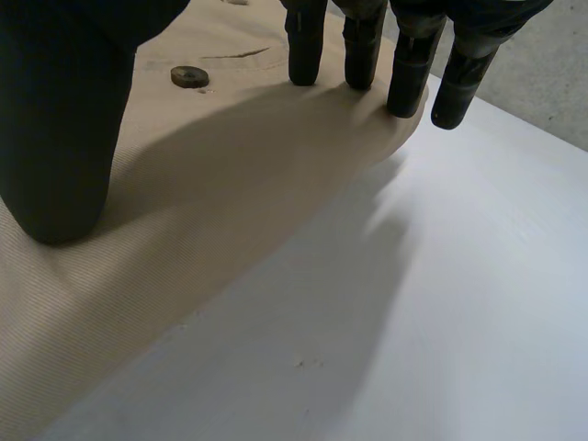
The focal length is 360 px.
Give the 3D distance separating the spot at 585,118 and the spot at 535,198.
229 mm

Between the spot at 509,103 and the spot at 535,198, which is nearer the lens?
the spot at 535,198

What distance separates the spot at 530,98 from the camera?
514 mm

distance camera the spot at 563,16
461 mm

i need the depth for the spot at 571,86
486 mm

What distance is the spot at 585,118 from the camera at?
493 mm

